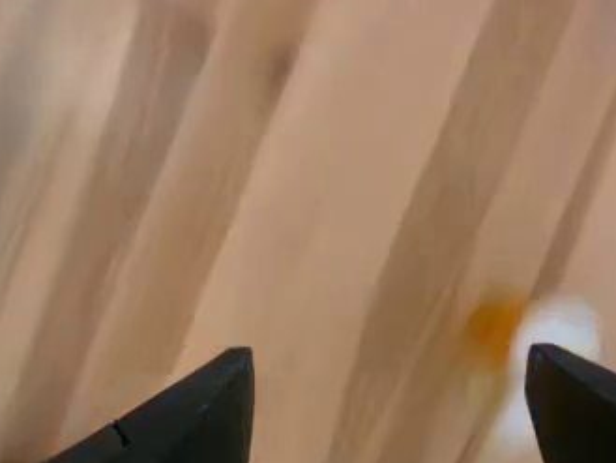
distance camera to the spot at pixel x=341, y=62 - 33.0 cm
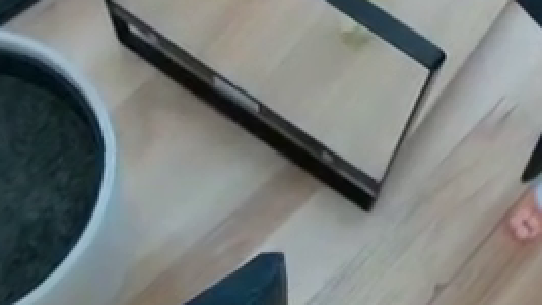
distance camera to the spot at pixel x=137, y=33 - 42.8 cm
